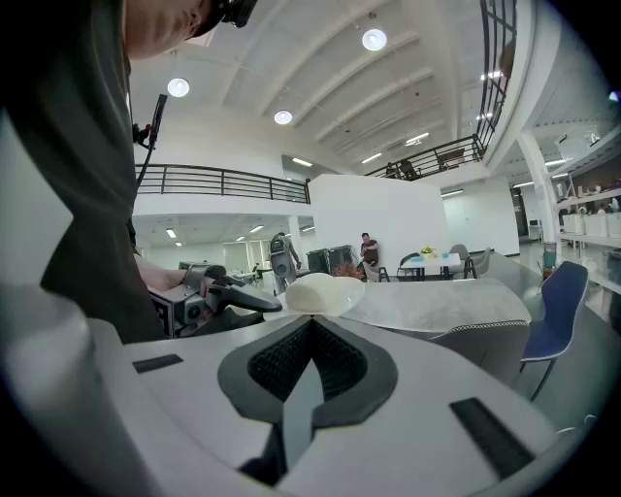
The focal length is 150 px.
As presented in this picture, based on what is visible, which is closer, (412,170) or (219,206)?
(219,206)

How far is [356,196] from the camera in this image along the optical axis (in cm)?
398.0

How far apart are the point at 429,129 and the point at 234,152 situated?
783.9cm

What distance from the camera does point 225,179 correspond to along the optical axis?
11.649ft

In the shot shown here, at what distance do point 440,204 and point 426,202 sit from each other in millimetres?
304

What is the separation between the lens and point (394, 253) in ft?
10.964

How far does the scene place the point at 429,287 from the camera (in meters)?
0.826

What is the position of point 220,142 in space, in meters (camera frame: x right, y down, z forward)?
(-2.776, -3.089, 3.512)

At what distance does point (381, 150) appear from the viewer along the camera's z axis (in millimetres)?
6371

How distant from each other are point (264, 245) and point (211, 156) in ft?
17.186

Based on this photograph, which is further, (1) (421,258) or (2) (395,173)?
(2) (395,173)

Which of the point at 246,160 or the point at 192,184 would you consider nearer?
the point at 192,184

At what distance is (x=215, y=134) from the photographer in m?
3.405

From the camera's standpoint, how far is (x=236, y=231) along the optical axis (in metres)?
5.496

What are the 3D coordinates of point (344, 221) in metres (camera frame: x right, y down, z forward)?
(0.997, -0.659, 4.337)

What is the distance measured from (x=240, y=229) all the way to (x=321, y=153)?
4.979 m

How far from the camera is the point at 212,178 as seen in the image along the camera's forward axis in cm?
331.4

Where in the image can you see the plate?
(324, 291)
